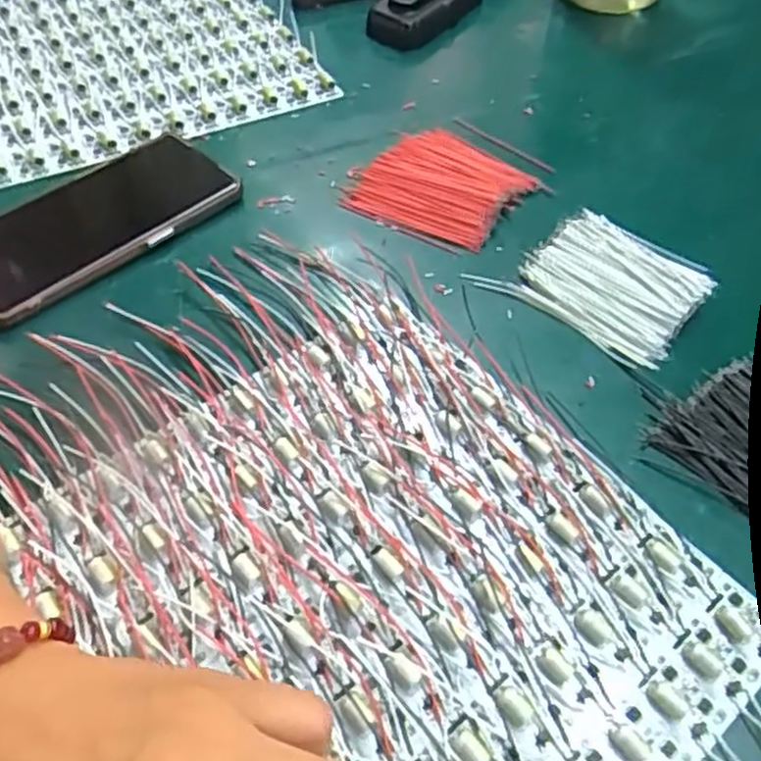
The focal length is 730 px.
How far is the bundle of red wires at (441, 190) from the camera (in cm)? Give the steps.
Edge pixels: (343, 204), (538, 181)
Real span ≈ 12.0 cm
Span in the image = √((538 − 343)² + (204 − 181)²) = 196 px
Depth = focal length × real span / span in the image = 730 × 12.0 / 196 = 44.7 cm
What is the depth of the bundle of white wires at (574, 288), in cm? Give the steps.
Edge pixels: (466, 273), (650, 369)
Real span ≈ 11.2 cm
Span in the image = √((650 − 466)² + (369 − 273)²) = 208 px
Depth = focal length × real span / span in the image = 730 × 11.2 / 208 = 39.3 cm
